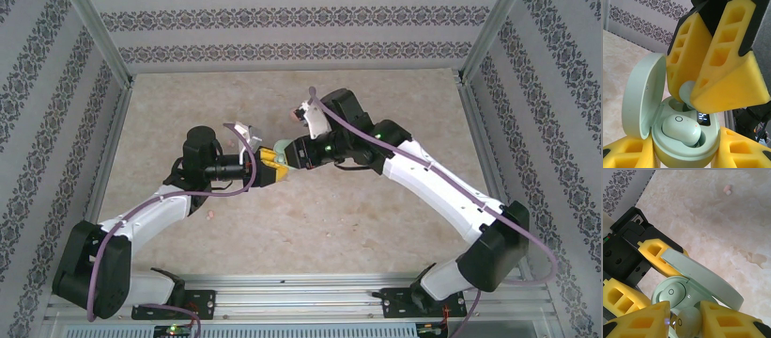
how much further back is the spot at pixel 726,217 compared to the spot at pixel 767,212 The gap is 4.9cm.
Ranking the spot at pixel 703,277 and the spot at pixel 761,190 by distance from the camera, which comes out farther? That would be the spot at pixel 761,190.
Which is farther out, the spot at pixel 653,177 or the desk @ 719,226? The spot at pixel 653,177 is further.
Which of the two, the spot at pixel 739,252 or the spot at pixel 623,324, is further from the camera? That's the spot at pixel 739,252.
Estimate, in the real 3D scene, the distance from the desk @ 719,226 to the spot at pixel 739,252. Roughly 8.7cm.
